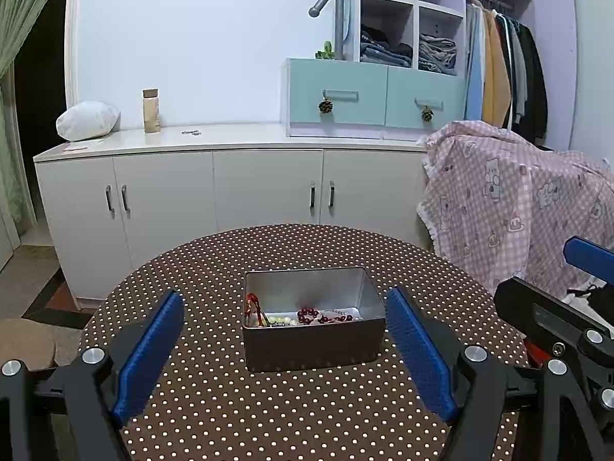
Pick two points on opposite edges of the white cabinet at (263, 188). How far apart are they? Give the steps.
True span ~ 33.4 cm
Edge pixels: (214, 191), (310, 186)
Apparent span = sqrt((310 - 214)**2 + (191 - 186)**2) = 96 px
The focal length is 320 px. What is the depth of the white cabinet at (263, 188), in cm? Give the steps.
Distance from the camera = focal length * true span / apparent span = 320 * 33.4 / 96 = 111.3 cm
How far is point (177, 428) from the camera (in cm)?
22.1
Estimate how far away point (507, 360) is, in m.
0.27
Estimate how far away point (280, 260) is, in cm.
49.5
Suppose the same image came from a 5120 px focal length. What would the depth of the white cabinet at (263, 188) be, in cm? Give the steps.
Distance from the camera = focal length * true span / apparent span = 5120 * 33.4 / 96 = 1781.3 cm
